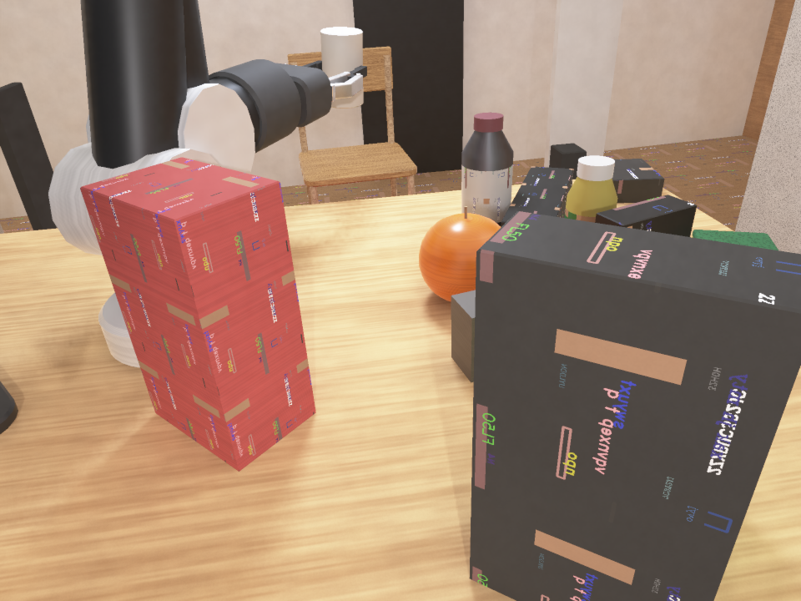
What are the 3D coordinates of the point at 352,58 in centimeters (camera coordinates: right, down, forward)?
(-5.4, -27.4, 65.8)

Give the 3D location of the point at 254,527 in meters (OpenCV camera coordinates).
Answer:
(-0.079, 0.123, 0.315)

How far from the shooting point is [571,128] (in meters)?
2.18

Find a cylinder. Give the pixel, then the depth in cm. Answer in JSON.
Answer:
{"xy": [342, 58], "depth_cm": 65.4}

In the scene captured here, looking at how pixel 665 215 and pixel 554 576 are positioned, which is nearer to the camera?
pixel 554 576

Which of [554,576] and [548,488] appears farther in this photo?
[554,576]

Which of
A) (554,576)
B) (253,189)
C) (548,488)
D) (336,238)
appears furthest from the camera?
(336,238)

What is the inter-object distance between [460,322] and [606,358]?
0.22 meters

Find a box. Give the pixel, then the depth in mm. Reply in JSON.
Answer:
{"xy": [208, 300], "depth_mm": 296}

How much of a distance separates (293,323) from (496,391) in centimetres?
16.8

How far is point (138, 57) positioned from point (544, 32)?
3.50m

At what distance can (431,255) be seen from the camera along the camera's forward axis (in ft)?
1.56

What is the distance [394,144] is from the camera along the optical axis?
2536 millimetres

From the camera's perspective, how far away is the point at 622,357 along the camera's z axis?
0.18 m

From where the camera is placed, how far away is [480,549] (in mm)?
267

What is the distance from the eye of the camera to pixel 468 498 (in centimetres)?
32.5

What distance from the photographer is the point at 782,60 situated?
158.7cm

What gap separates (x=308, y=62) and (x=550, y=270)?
239.0 centimetres

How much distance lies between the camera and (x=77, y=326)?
506mm
